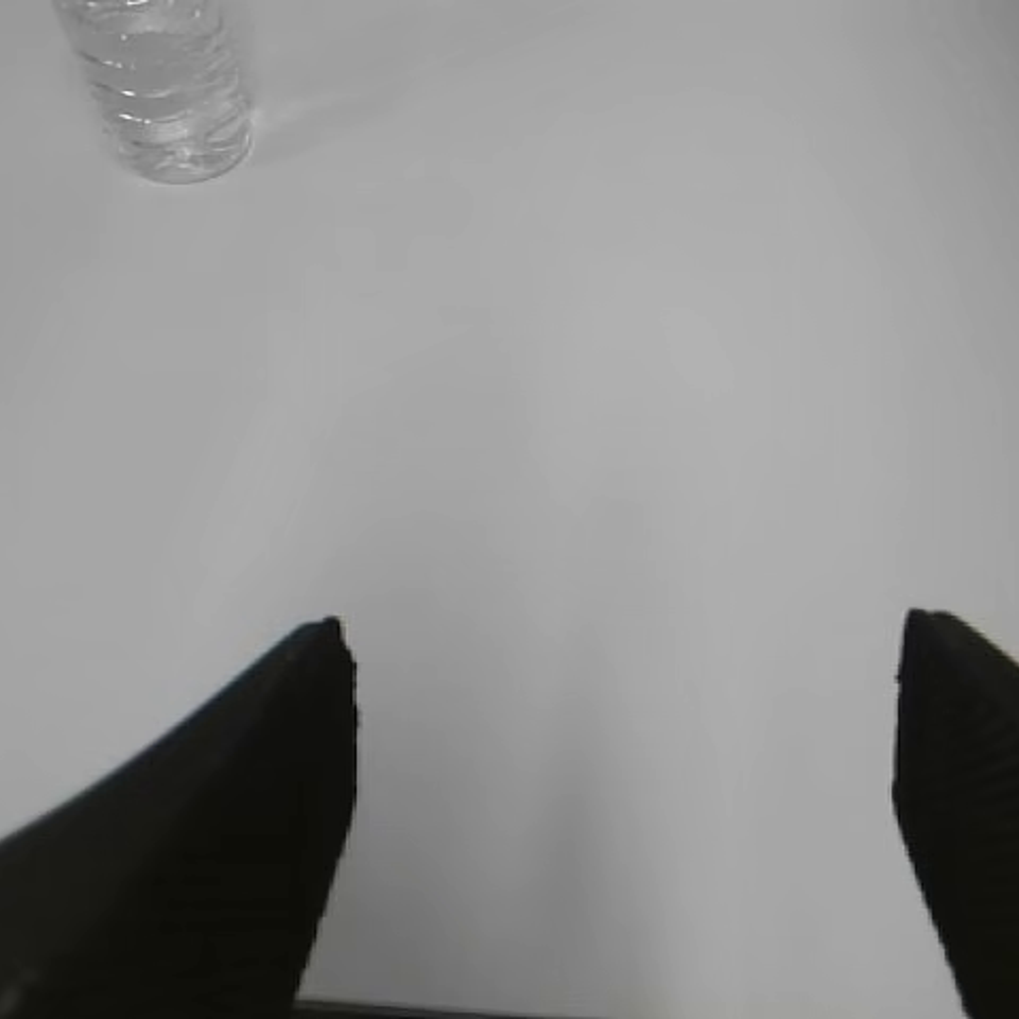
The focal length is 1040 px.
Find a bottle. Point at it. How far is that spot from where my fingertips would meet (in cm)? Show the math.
Where the fingertips would meet: pixel (623, 689), depth ~ 12.1 cm
Bottle: pixel (158, 58), depth ~ 43.2 cm
Forward = object depth - fingertip depth = 43.2 - 12.1 = 31.1 cm
Right of the fingertips ~ -19.4 cm
Down from the fingertips ~ -19.5 cm
Total distance = sqrt(forward**2 + right**2 + down**2) = sqrt(31.1**2 + (-19.4)**2 + (-19.5)**2) = 41.5 cm
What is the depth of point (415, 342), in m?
0.447
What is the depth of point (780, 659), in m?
0.382
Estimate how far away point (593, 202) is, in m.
0.509
